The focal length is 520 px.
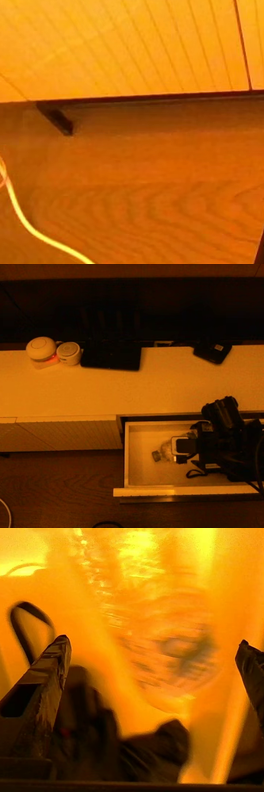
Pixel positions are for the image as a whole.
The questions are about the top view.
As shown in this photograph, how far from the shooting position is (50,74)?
2.362ft

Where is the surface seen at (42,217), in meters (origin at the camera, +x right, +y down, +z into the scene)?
(-0.136, 0.137, 0.872)

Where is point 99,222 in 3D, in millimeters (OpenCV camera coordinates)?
(-49, 142, 842)

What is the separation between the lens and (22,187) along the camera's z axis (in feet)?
2.966

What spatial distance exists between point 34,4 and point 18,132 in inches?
15.47

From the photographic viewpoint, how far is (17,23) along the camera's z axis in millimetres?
625

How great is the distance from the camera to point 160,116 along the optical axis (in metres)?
0.888

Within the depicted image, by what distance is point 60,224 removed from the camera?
85.8 cm

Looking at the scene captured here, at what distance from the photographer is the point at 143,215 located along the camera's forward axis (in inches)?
32.52

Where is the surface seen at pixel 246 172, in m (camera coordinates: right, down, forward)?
(0.176, 0.064, 0.805)

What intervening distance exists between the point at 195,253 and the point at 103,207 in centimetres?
16.6

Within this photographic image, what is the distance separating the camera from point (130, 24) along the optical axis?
0.604 metres

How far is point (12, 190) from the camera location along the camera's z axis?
864 mm

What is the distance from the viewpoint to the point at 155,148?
34.15 inches

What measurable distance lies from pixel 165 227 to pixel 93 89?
23.4cm
